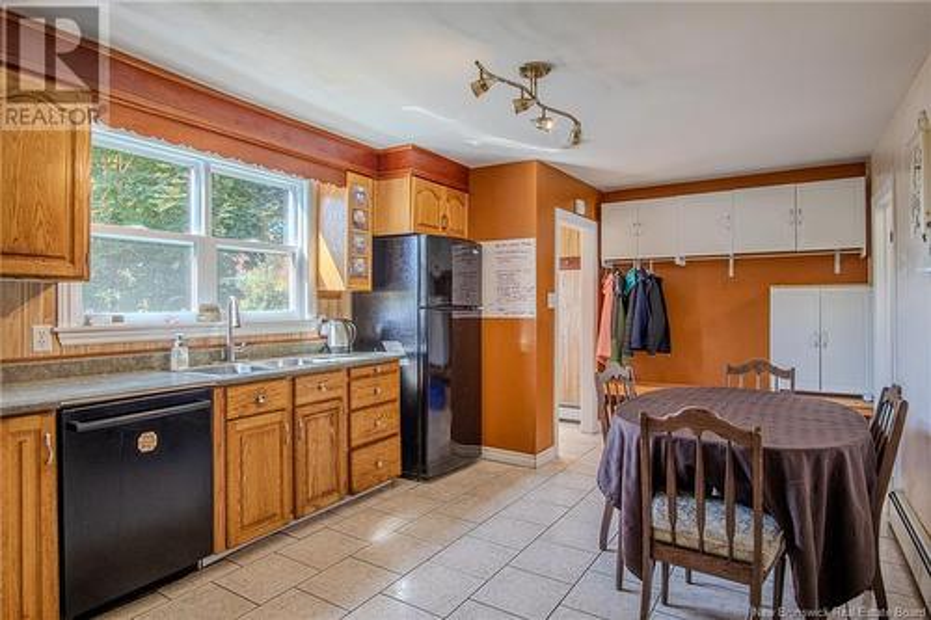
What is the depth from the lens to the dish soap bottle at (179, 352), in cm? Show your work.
Opposite edges: (179, 333), (179, 370)
Physical size across the line of sight ≈ 19.6 cm
Size in pixels = 370 - 333 = 37 px
Focal length ≈ 530 px
Depth = focal length * physical size / size in pixels = 530 * 19.6 / 37 = 280.8 cm
